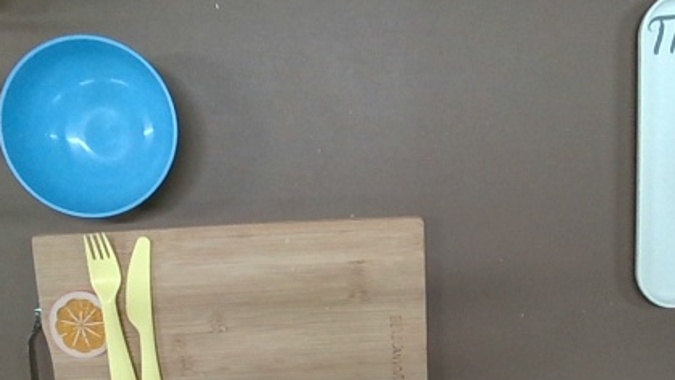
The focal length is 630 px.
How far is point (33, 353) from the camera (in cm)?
54.5
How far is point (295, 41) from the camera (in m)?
0.512
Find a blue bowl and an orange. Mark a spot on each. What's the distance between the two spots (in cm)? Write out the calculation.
Blue bowl: at (87, 108), depth ≈ 49.9 cm
Orange: at (76, 316), depth ≈ 52.8 cm
Offset across the image ≈ 17.0 cm
Depth offset = 52.8 - 49.9 = 2.9 cm
Distance = √(offset across the image² + depth offset²) = √(17.0² + 2.9²) = 17.2 cm
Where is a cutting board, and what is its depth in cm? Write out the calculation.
Location: (290, 324)
Opposite edges: (53, 366), (425, 348)
Span in pixels = √((425 - 53)² + (366 - 348)²) = 372 px
Real span ≈ 32.2 cm
Depth = focal length · real span / span in pixels = 630 · 32.2 / 372 = 54.5 cm
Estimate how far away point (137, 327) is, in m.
0.530
